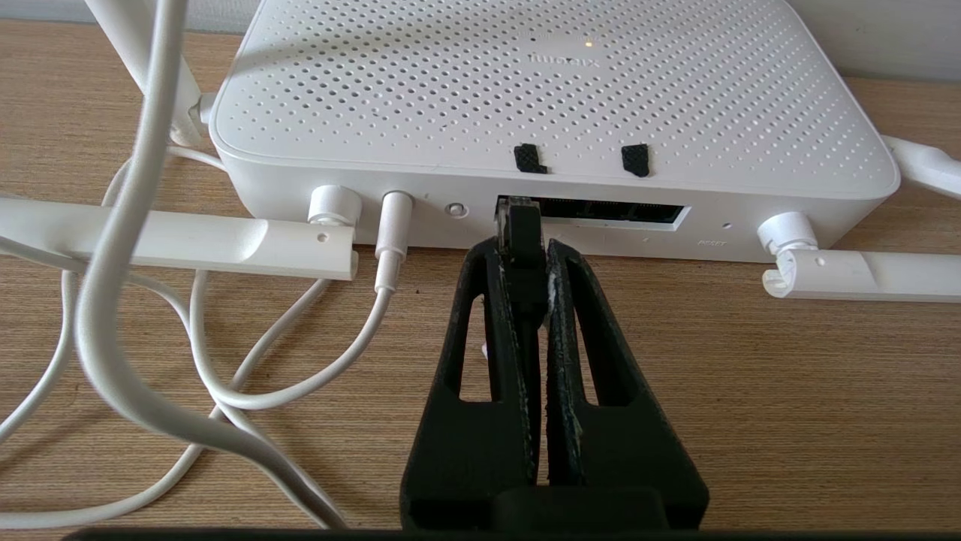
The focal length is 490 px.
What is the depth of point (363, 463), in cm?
11.7
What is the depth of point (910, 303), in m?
0.157
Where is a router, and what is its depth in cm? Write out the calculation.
Position in the image: (655, 113)
Endpoints: (209, 130), (875, 130)
Span in the image = 875 - 209 = 666 px
True span ~ 19.9 cm
Distance = focal length * true span / span in the image = 490 * 19.9 / 666 = 14.6 cm
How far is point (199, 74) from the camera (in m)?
0.195
